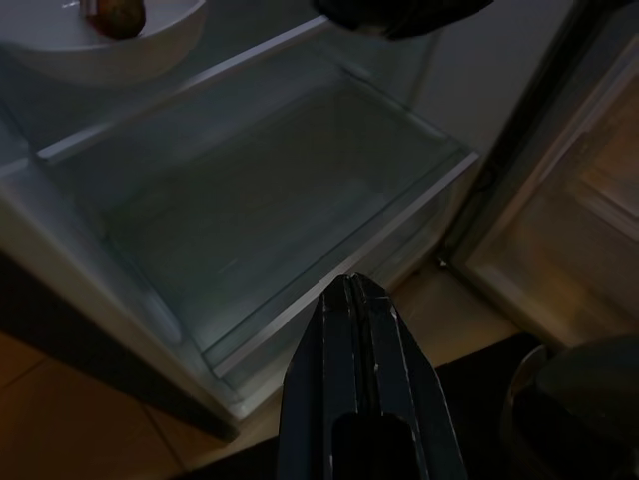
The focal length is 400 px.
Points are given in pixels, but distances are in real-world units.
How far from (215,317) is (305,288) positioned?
0.110 m

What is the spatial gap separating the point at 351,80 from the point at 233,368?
468mm

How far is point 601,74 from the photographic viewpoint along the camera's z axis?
1.289ft

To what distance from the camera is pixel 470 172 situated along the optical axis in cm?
58.3

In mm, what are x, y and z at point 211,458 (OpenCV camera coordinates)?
(-177, 343, 618)

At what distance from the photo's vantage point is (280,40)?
1.022ft

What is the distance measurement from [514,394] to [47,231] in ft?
1.471

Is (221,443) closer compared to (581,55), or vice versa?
(581,55)

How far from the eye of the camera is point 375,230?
501 mm

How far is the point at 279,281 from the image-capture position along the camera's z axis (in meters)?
0.486

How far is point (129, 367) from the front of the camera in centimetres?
23.7

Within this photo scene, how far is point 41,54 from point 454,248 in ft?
2.164

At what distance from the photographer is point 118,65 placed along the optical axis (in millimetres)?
240

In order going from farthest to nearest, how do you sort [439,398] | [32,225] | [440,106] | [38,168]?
1. [440,106]
2. [38,168]
3. [32,225]
4. [439,398]

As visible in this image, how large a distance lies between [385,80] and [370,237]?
0.258 m

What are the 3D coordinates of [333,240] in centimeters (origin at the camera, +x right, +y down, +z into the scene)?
(1.4, -0.1, 51.0)

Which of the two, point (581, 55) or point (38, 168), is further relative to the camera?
point (581, 55)

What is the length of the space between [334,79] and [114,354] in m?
0.548

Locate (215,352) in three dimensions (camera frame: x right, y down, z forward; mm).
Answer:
(-114, 117, 416)

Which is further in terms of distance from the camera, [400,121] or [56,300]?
[400,121]

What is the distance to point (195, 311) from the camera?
0.463 m

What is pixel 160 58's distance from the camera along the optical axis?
0.255 meters

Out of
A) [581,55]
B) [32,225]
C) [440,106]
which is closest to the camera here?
[32,225]
